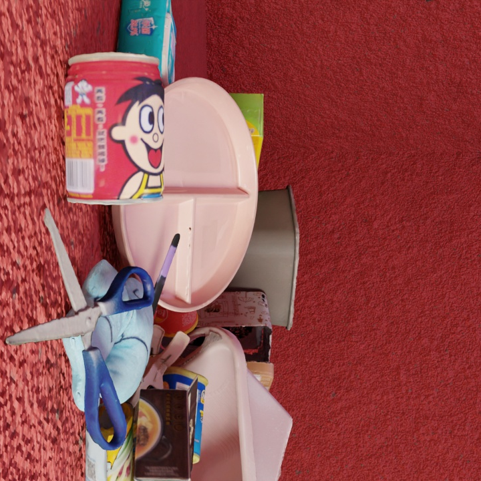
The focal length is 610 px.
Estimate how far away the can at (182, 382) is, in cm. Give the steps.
Edge pixels: (202, 375), (192, 462)
True span across the view: about 9.2 cm
Span in pixels = sqrt((202 - 192)^2 + (462 - 375)^2) = 88 px
Depth = focal length * true span / span in pixels = 610 * 9.2 / 88 = 63.8 cm
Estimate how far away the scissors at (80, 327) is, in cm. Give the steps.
Edge pixels: (45, 209), (115, 449)
True span across the view: about 15.7 cm
Span in pixels = sqrt((115 - 45)^2 + (449 - 209)^2) = 250 px
Depth = focal length * true span / span in pixels = 610 * 15.7 / 250 = 38.3 cm
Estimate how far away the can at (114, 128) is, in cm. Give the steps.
Edge pixels: (114, 52), (114, 204)
True span across the view: about 10.1 cm
Span in pixels = 204 - 52 = 152 px
Depth = focal length * true span / span in pixels = 610 * 10.1 / 152 = 40.5 cm
